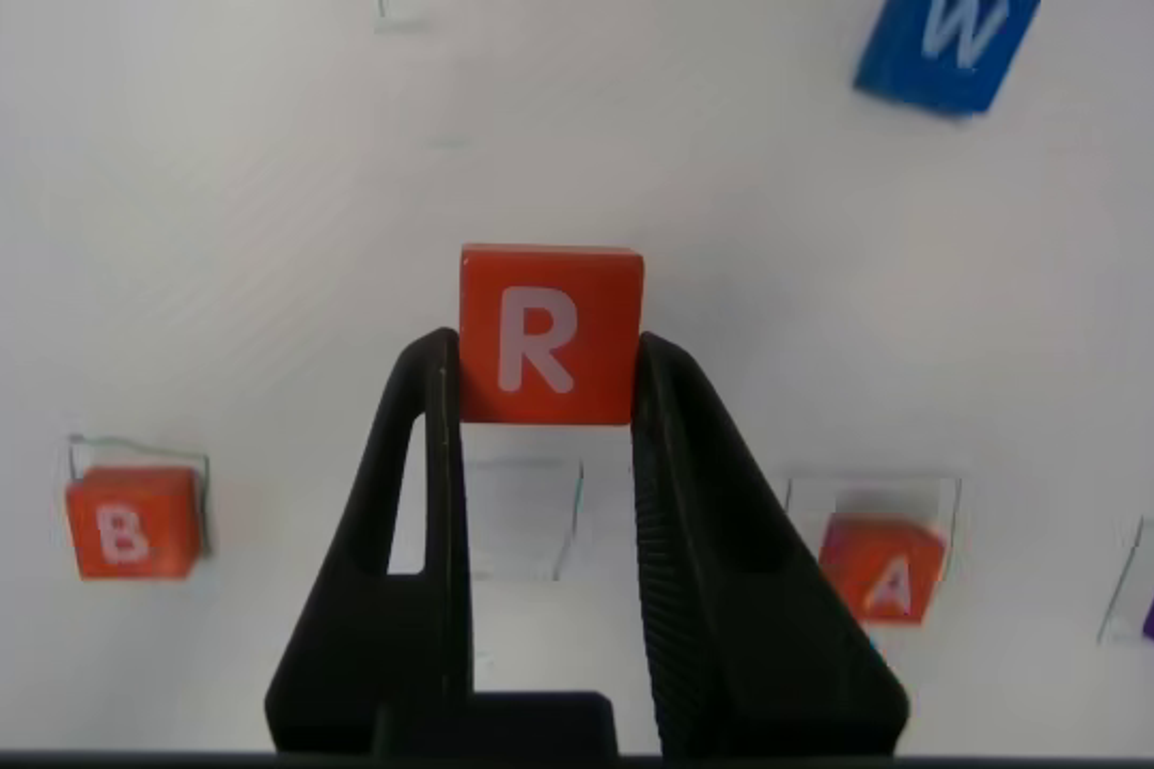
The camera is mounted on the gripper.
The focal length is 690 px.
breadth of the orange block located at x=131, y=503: 3.4 centimetres
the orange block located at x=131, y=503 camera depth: 19.1 centimetres
